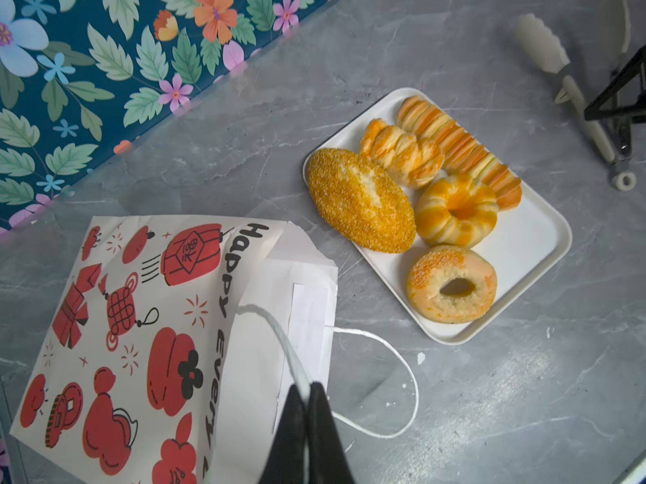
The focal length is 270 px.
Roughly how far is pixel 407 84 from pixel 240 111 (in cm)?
27.9

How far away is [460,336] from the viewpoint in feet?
1.084

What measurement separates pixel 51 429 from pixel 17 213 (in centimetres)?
45.7

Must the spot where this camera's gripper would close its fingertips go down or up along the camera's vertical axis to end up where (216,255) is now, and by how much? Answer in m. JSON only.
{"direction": "up", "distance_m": 0.044}

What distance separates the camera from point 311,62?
0.477m

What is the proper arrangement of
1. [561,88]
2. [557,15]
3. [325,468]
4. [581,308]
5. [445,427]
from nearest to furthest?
[325,468] → [445,427] → [581,308] → [561,88] → [557,15]

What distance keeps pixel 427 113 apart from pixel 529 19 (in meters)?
0.186

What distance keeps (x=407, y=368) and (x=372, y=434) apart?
0.263 feet

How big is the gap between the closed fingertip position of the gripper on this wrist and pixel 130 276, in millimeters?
169

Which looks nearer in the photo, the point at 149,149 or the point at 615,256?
the point at 615,256

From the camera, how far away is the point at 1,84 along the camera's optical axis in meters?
0.325

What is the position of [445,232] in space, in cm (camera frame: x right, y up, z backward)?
(14.2, 1.0, -32.5)

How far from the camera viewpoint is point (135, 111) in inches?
17.70

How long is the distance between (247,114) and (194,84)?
5.01 inches

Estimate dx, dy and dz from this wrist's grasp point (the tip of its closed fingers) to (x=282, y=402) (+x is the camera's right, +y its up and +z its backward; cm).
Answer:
(-1.5, -2.3, -4.1)

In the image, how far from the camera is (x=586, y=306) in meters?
0.335

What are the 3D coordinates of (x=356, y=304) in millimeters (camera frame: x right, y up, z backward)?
(42, -76, -354)

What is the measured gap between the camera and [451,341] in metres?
0.325

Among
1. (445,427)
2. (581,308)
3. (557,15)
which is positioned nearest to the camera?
(445,427)

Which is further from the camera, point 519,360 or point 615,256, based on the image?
point 615,256

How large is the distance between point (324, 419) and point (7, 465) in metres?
0.602

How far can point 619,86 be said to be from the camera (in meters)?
0.335

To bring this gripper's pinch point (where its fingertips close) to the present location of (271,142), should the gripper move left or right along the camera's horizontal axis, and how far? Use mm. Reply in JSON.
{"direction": "left", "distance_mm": 79}

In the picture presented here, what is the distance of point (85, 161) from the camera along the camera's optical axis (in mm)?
451

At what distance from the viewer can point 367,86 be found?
0.452 m

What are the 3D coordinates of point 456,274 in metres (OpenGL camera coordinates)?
(0.148, -0.035, -0.311)
